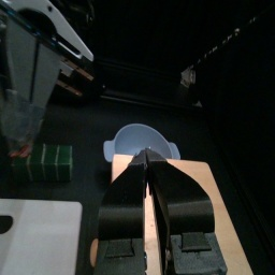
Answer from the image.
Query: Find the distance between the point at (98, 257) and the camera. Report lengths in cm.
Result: About 6.8 cm.
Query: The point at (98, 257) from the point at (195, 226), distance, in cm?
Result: About 4.1 cm.
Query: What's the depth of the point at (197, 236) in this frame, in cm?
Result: About 7.1 cm.
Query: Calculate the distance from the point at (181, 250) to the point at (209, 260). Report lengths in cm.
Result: About 1.1 cm.
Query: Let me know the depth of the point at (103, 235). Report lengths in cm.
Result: About 7.2 cm.
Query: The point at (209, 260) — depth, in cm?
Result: About 6.5 cm.
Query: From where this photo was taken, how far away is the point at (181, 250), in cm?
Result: About 6.8 cm.
